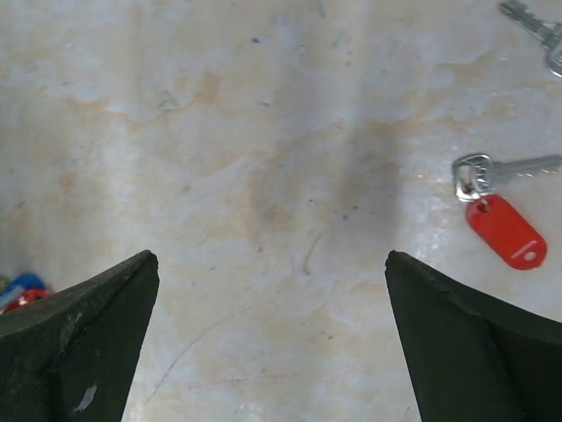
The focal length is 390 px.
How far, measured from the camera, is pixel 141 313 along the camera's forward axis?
0.131 m

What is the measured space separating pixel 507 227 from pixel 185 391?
22.7 centimetres

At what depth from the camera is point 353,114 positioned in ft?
0.679

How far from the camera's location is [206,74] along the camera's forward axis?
0.712 feet

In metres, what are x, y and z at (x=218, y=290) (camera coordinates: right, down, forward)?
(-0.039, 0.050, 0.245)

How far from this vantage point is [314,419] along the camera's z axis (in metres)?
0.252

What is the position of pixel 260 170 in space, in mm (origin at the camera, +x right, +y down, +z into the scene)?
(-12, -23, 223)

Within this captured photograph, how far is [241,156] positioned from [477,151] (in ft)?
0.419

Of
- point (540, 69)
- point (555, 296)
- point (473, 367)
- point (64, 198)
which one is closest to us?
point (473, 367)

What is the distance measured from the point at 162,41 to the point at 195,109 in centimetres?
4.2

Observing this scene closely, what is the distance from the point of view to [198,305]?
25.0 cm

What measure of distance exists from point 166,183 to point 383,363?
171mm

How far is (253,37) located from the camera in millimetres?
208

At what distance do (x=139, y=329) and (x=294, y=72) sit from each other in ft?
0.489

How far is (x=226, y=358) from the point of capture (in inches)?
10.01

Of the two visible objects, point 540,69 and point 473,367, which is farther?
point 540,69

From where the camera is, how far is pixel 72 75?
9.13 inches

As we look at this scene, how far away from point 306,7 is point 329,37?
0.064 feet

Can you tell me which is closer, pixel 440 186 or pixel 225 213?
pixel 440 186

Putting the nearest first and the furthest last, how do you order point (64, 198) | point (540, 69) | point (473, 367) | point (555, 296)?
point (473, 367) → point (540, 69) → point (555, 296) → point (64, 198)

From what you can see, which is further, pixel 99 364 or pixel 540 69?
pixel 540 69

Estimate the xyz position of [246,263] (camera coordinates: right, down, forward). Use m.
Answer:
(-0.021, 0.032, 0.237)

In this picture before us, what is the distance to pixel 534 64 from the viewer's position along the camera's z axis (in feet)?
0.610
